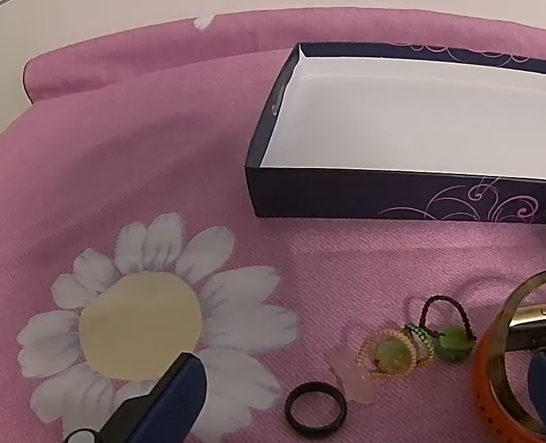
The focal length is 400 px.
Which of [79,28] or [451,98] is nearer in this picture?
[451,98]

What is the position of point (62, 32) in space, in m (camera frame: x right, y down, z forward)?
(-0.291, -0.244, 0.434)

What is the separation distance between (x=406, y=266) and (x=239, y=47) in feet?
1.030

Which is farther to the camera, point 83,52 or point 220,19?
point 83,52

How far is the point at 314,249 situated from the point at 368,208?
0.114 feet

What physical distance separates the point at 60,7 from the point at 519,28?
543 mm

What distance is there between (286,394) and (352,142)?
167 mm

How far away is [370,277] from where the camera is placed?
17.6 centimetres

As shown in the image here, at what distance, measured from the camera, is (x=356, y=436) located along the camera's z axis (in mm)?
124

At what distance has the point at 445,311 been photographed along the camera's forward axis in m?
0.156

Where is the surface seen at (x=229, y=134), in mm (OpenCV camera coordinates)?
(-32, -61, 279)

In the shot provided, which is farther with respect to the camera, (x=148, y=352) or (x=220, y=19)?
(x=220, y=19)

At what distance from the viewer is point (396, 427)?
0.124 meters

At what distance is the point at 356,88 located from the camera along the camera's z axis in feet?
1.003

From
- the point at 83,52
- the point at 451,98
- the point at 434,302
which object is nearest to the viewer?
the point at 434,302

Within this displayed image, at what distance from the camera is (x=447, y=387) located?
0.131 m

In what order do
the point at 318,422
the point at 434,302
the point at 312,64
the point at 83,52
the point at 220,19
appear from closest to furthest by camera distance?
the point at 318,422 → the point at 434,302 → the point at 312,64 → the point at 220,19 → the point at 83,52

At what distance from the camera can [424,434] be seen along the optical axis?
0.393 ft

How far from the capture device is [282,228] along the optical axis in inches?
8.11

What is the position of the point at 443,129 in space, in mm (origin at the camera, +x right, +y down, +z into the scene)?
(115, -65, 253)

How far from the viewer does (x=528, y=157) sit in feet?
0.732

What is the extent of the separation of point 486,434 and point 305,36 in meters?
0.378

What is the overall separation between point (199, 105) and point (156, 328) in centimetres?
19.9
